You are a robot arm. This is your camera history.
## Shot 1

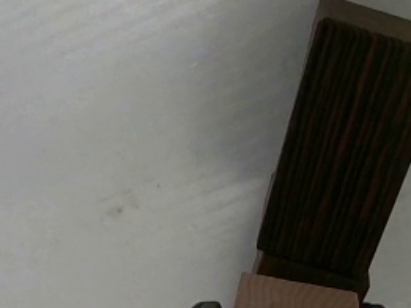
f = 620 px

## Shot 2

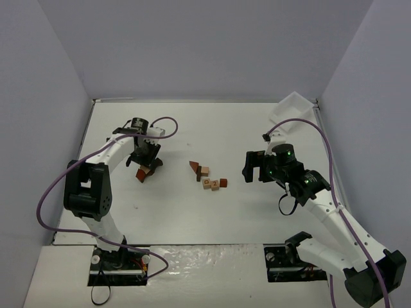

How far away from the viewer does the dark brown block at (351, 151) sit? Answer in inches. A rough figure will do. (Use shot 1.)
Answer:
5
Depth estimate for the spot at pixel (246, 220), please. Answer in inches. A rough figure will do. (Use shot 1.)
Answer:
7
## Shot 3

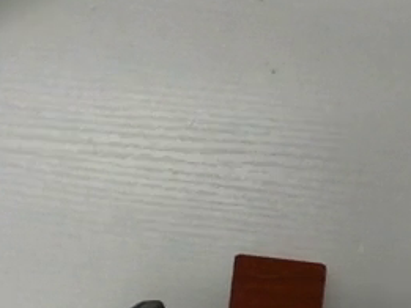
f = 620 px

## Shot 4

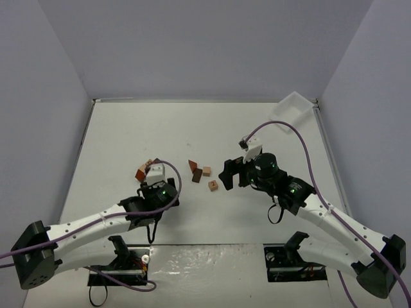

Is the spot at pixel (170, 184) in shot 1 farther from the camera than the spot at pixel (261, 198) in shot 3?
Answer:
No
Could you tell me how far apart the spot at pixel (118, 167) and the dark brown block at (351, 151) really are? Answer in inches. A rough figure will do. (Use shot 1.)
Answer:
3
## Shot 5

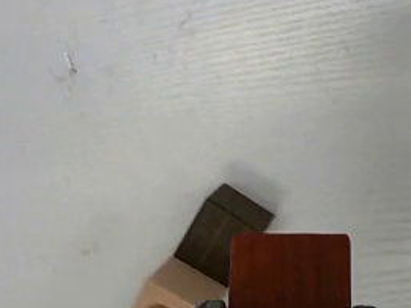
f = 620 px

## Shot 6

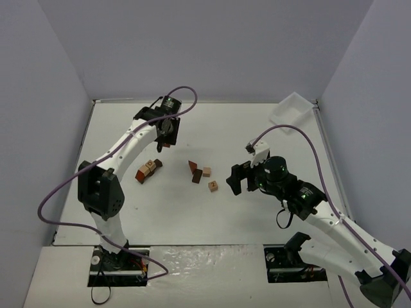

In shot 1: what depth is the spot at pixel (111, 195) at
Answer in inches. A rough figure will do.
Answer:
7
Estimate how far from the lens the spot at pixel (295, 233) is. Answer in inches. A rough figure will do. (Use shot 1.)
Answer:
6
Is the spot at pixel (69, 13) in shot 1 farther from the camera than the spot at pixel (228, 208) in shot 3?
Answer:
No
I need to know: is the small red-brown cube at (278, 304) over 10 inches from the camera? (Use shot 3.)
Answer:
No
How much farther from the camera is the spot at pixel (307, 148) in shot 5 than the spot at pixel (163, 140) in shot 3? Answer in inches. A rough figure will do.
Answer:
2
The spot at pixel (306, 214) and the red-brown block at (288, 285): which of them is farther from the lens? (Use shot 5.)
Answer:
spot at pixel (306, 214)
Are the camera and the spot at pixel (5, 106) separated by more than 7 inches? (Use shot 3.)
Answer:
Yes
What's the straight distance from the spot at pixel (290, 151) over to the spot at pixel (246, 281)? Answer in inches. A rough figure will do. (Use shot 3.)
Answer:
2
